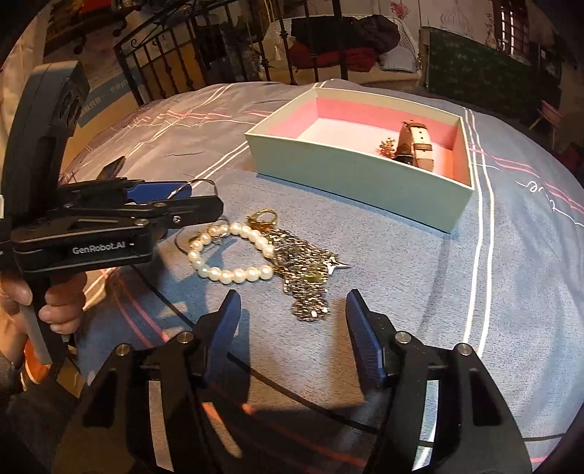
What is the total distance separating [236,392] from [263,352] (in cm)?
3.0

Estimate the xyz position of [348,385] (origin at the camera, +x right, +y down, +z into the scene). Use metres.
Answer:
(0.031, 0.081, 0.098)

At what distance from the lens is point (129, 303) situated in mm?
144

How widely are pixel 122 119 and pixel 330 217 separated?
1234 millimetres

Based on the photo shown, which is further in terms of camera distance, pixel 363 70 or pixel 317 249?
pixel 363 70

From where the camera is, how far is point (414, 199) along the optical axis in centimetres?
14.9

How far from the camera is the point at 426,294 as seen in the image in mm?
125

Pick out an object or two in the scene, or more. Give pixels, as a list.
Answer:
- heaped silver chain (307,270)
- pearl bracelet (234,275)

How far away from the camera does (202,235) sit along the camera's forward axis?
175 mm

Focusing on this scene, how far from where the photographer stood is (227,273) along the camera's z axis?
0.493 feet

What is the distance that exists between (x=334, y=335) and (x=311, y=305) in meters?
0.024

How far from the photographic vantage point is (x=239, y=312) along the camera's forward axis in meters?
0.115

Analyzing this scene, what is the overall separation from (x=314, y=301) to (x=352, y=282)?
2.8 centimetres

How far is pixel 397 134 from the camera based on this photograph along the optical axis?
0.799 ft

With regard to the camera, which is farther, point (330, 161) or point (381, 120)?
point (381, 120)

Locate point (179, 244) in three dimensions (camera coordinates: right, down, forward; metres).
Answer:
(-0.098, 0.008, 0.181)

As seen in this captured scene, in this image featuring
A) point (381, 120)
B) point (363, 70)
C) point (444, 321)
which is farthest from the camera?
point (363, 70)

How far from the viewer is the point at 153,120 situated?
52.8 cm
